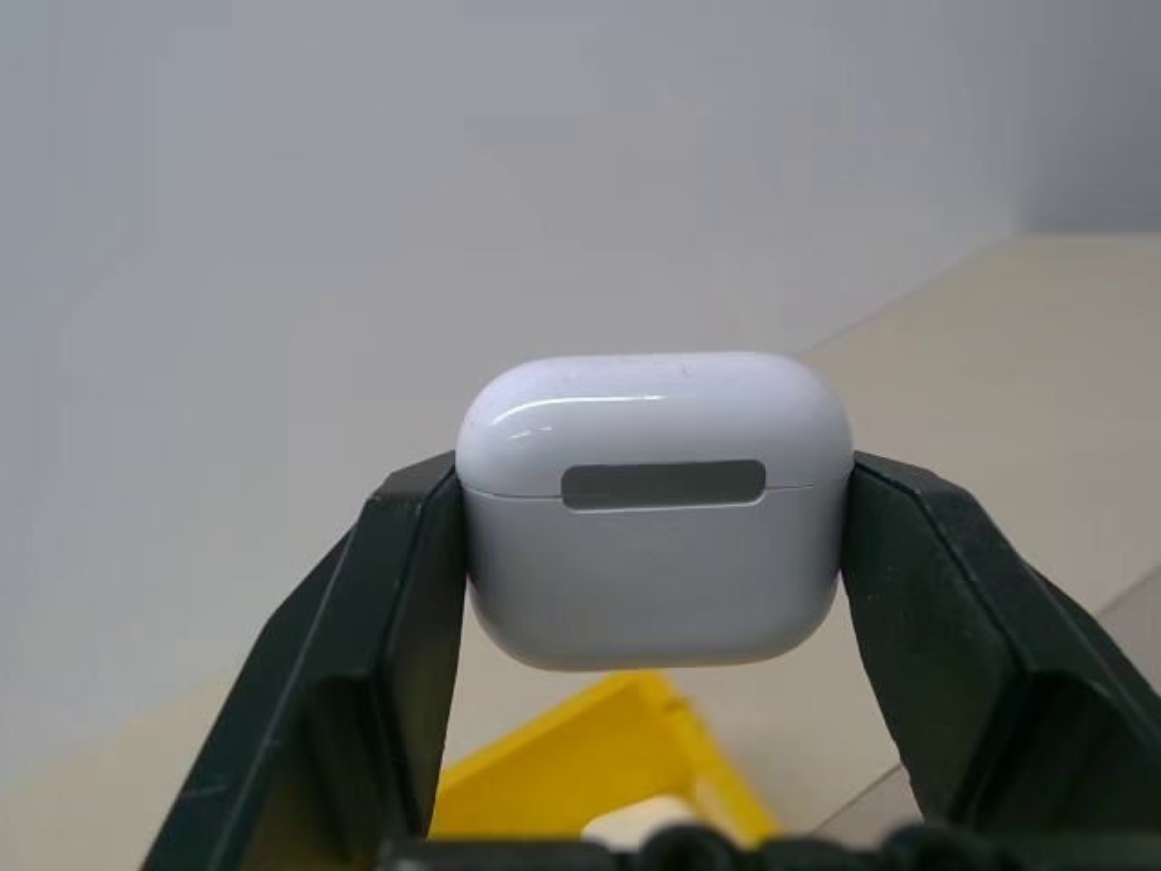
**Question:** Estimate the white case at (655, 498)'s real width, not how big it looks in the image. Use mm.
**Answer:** 47 millimeters.

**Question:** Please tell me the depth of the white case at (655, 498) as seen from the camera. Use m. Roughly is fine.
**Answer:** 0.09 meters.

